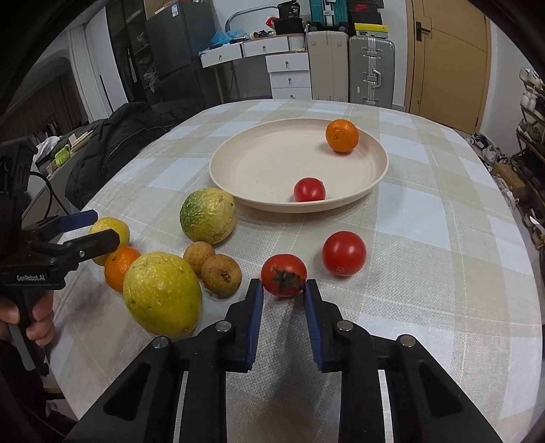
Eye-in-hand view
Distance of the point at x=130, y=248 from camera < 26 cm?
yes

Is the point at x=387, y=101 less than 200 cm away from where the picture was taken?
yes

Work out how far the point at x=347, y=246 is from the camera's viewpoint. Answer in cm. Leave out the unit.
12.5

Estimate depth: the point at x=137, y=103. Answer in cm. Leave out the unit.
56.4

From the camera, how far is the point at x=185, y=76? Answer in cm. Leave out the unit.
152.3

Depth estimate for the point at x=264, y=193, please. Answer in cm. Leave out the unit.
20.4

